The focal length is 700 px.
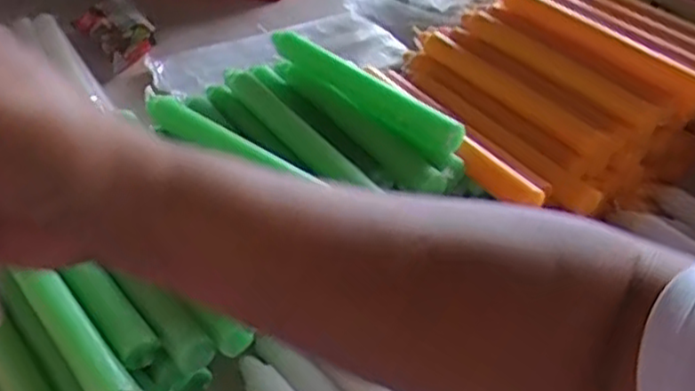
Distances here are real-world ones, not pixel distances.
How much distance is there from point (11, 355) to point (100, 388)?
0.078m

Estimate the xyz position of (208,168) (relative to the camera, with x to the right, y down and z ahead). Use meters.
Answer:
(-0.049, -0.009, 0.246)

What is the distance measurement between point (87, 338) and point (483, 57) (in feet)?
1.405

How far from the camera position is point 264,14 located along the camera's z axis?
0.873 m

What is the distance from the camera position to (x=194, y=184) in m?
0.241

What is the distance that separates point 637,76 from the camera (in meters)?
0.588

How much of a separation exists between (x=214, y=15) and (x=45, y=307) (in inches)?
19.91

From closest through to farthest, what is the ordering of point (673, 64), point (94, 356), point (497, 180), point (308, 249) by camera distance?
point (308, 249), point (94, 356), point (497, 180), point (673, 64)

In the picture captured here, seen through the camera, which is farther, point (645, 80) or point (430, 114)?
point (645, 80)

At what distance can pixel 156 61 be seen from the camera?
70.8 centimetres

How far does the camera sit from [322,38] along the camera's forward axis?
2.847 feet

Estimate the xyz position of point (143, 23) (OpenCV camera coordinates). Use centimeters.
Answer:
(-21.7, -18.3, 75.0)

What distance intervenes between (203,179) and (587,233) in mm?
153

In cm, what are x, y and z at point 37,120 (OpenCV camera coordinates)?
(-9.4, -2.3, 21.3)

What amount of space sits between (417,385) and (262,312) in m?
0.069

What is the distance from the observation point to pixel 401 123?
0.516 metres

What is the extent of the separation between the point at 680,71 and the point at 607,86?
0.180 feet

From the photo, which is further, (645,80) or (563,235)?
(645,80)

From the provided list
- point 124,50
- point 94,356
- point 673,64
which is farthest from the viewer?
point 124,50

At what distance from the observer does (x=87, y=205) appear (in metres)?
0.231

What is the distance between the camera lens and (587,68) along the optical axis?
1.959ft

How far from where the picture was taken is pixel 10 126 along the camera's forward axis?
208 millimetres

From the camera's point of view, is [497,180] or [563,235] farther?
[497,180]
